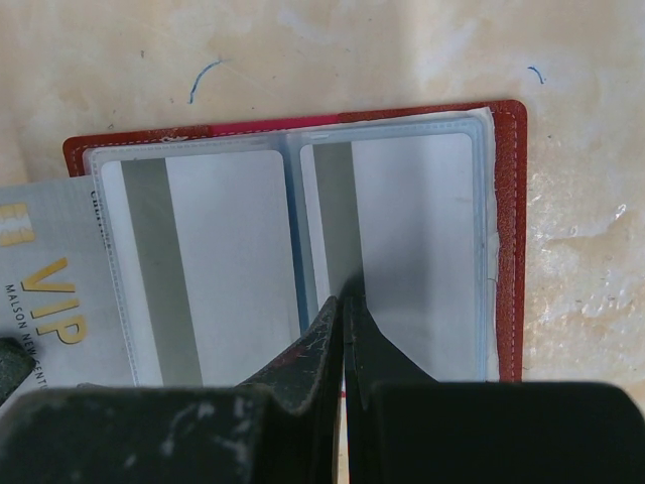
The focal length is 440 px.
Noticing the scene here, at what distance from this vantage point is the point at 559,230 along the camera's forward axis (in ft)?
0.445

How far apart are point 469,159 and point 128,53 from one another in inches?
4.79

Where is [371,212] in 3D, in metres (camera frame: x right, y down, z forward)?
(0.016, -0.010, 0.144)

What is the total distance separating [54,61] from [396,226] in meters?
0.136

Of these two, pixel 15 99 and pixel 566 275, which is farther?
pixel 15 99

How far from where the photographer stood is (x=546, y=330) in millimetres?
144

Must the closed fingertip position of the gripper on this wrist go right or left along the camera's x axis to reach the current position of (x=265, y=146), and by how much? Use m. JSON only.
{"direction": "left", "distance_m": 0.027}

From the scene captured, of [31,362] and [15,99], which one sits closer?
[31,362]

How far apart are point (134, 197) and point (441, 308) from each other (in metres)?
0.115

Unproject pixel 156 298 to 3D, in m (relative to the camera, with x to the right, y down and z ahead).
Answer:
(-0.061, 0.021, 0.166)

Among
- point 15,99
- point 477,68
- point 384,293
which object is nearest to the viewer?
point 477,68

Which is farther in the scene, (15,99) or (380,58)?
(15,99)

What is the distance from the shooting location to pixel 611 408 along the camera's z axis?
0.101 feet

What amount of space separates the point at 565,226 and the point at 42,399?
0.143m

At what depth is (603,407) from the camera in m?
0.031

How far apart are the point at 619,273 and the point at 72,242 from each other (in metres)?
0.183

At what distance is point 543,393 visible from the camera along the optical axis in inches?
1.26

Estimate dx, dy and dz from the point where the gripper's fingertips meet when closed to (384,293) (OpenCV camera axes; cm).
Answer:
(1.3, -0.3, 0.2)

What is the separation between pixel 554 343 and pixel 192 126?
147 millimetres

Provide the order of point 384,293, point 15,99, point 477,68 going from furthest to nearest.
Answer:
point 15,99
point 384,293
point 477,68

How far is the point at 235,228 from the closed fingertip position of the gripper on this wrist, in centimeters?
4.7

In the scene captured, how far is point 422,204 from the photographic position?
0.139 m

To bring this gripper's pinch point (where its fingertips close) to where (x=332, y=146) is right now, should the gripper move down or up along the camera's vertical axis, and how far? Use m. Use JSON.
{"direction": "up", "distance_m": 0.052}

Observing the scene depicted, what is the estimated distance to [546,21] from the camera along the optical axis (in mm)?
123

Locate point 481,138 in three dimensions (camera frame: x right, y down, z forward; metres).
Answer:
(0.049, -0.032, 0.131)

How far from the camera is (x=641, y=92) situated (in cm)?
12.1

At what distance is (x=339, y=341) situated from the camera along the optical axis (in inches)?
4.18
